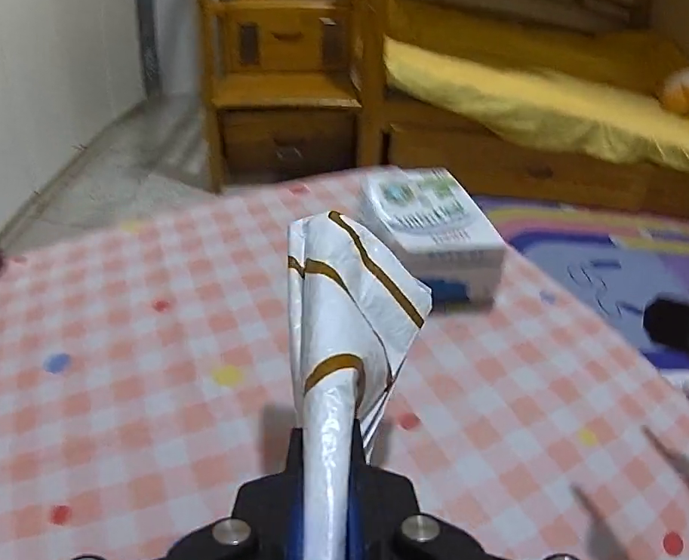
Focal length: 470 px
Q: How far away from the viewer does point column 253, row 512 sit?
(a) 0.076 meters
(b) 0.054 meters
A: a
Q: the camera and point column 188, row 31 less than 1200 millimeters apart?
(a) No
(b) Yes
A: a
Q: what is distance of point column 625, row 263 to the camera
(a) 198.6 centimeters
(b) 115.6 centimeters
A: b
